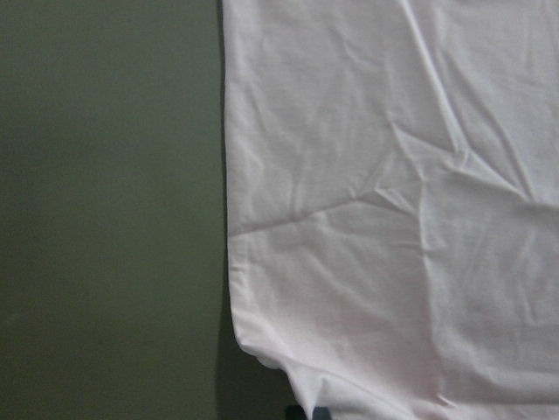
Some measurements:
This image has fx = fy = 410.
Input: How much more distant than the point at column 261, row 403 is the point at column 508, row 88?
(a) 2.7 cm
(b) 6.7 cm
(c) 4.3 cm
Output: c
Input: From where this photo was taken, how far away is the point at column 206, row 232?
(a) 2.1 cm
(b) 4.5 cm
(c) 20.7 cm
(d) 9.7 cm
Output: c
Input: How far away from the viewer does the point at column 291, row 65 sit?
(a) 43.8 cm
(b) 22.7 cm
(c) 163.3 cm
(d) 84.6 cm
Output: b
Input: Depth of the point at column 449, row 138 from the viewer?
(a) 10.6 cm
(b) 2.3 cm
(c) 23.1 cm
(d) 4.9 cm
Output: c
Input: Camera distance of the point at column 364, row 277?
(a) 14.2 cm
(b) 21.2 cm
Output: b
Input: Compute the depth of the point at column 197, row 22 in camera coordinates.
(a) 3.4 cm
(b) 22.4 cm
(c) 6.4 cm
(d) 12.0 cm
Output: b
